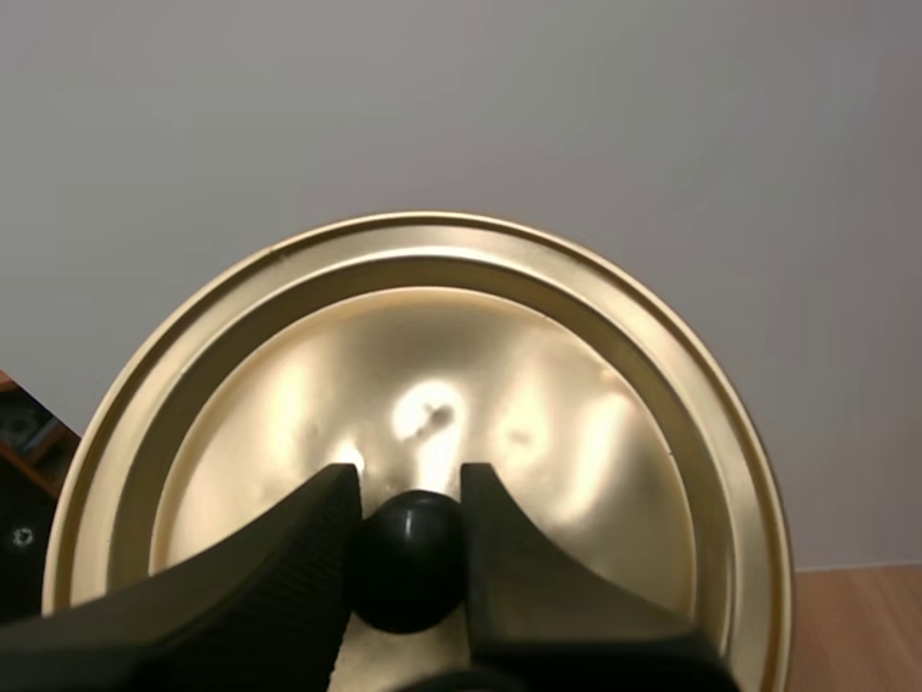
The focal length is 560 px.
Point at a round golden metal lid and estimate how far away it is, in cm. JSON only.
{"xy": [405, 346], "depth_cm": 15.7}
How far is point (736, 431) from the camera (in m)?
0.14
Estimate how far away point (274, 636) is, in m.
0.08
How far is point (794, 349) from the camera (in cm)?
33.6
